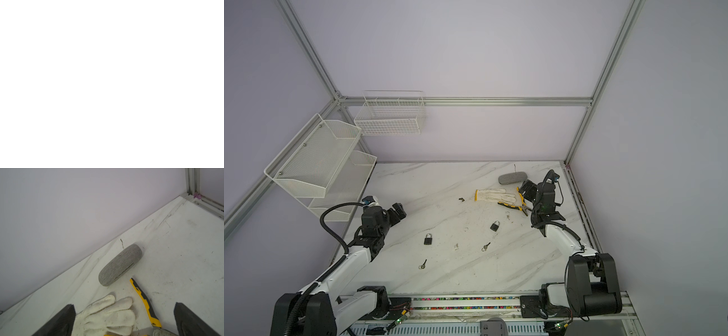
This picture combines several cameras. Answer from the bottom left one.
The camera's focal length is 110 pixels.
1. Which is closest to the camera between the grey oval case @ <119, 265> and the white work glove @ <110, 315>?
white work glove
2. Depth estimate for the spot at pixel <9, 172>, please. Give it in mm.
300
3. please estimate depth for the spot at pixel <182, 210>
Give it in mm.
328
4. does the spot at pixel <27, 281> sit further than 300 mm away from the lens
Yes
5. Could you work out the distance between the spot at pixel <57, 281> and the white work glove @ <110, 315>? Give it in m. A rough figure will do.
0.36
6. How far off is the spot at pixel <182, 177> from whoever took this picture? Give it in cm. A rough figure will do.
35
